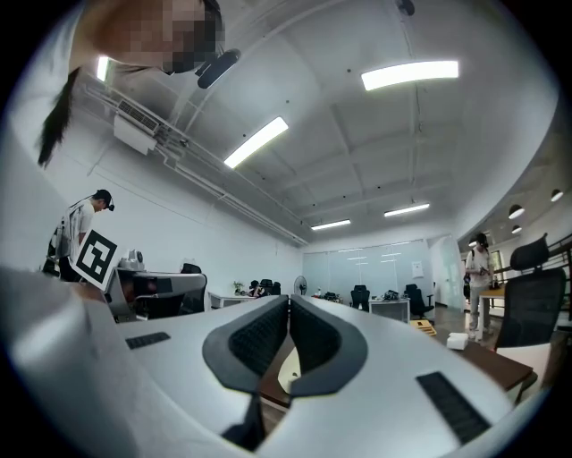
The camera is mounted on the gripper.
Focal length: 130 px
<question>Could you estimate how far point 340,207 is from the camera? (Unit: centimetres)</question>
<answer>Maybe 408.4 cm.</answer>
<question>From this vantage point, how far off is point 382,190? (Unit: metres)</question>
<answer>3.375 m from the camera.</answer>
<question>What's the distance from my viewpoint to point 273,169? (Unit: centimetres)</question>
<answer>The camera is 330.1 cm from point 273,169.</answer>
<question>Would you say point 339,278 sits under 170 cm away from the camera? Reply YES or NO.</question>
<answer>NO.</answer>
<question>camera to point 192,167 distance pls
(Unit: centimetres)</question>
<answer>225.2 cm or so.</answer>
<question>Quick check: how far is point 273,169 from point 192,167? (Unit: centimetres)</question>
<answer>I get 190.2 cm.</answer>
